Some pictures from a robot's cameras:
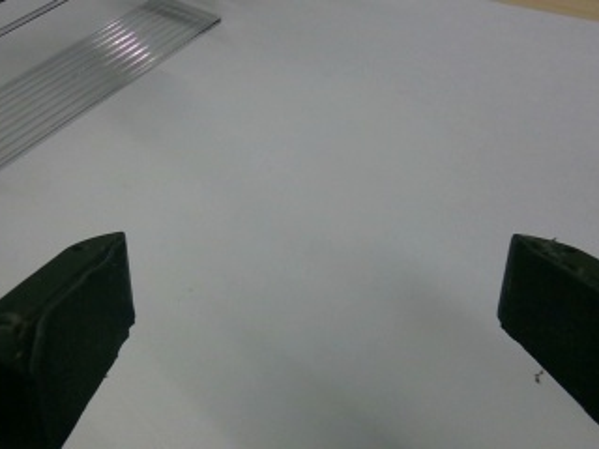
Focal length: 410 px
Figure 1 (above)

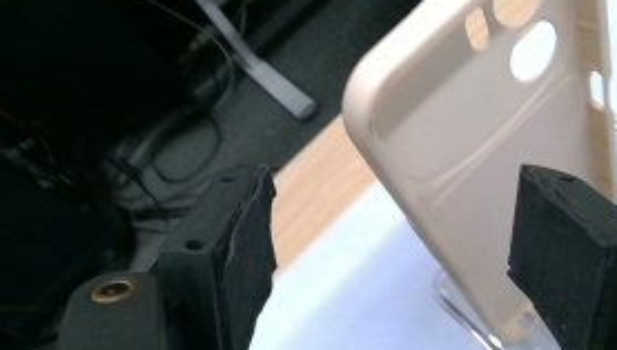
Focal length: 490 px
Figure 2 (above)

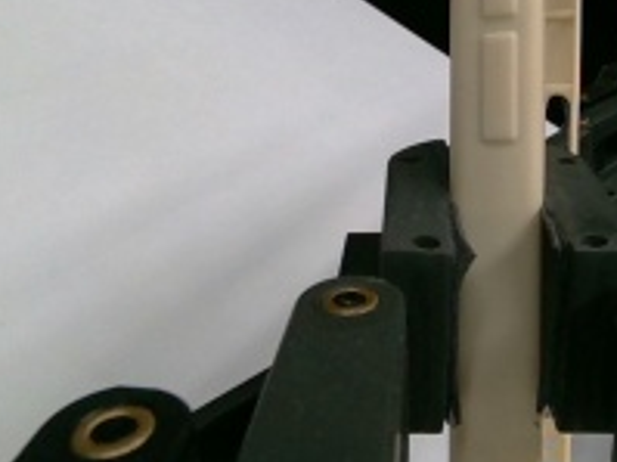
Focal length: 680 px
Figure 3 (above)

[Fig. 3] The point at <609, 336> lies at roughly 0.077 m from the camera.
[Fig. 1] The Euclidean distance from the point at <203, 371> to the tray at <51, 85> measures 0.278 m.
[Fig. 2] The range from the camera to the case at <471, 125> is 0.142 m.
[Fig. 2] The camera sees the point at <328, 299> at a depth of 0.288 m.
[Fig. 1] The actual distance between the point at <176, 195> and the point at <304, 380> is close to 0.130 m.
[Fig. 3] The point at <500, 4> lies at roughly 0.084 m from the camera.
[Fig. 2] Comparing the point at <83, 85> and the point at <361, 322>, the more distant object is the point at <83, 85>.
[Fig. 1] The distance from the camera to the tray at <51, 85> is 0.318 m.
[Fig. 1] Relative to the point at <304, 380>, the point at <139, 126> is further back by 0.108 m.
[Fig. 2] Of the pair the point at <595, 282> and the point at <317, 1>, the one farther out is the point at <317, 1>.
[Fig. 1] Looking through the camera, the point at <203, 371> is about 0.177 m away.
